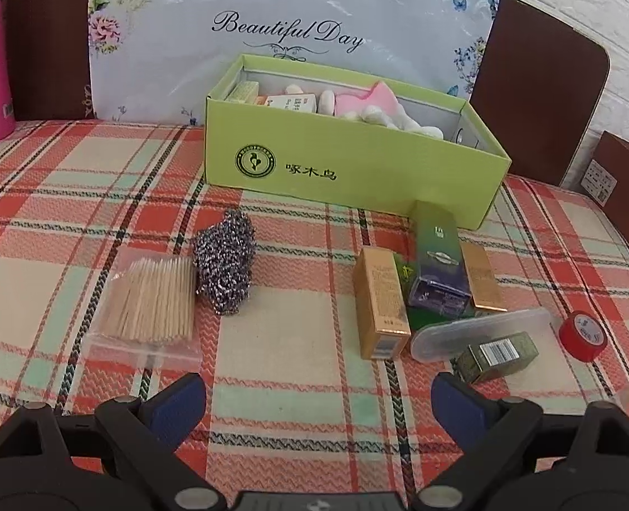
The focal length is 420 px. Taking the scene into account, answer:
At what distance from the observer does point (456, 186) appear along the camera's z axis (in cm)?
36.8

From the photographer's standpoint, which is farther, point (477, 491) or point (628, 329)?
point (628, 329)

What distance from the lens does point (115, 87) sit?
1.462 ft

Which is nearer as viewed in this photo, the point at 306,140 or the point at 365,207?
the point at 306,140

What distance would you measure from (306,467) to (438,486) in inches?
6.30

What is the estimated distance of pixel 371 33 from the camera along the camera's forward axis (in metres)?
0.429

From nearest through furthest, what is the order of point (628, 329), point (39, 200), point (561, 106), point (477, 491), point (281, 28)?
1. point (477, 491)
2. point (39, 200)
3. point (628, 329)
4. point (281, 28)
5. point (561, 106)

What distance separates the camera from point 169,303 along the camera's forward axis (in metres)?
0.262

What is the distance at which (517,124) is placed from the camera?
0.507 m

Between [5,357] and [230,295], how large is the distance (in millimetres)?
160

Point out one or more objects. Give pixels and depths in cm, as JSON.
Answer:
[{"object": "steel scourer", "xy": [226, 262], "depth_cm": 26.0}, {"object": "purple-green carton", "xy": [438, 257], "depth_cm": 28.8}, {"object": "green box", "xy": [351, 162], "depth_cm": 35.7}, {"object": "red tape roll", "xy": [584, 336], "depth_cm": 29.6}, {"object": "gold carton", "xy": [379, 301], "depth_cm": 26.4}, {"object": "small olive box", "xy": [496, 357], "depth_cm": 25.7}]

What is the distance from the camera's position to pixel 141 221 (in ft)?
1.067

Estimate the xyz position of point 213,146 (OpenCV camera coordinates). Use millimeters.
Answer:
(-89, -97, 351)

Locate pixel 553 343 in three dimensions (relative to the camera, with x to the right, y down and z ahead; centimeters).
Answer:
(20.7, 7.4, 31.0)

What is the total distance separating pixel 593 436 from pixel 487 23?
500 mm

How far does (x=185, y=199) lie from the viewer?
35.5 cm

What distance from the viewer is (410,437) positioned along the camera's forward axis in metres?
0.225

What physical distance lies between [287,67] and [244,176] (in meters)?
0.168
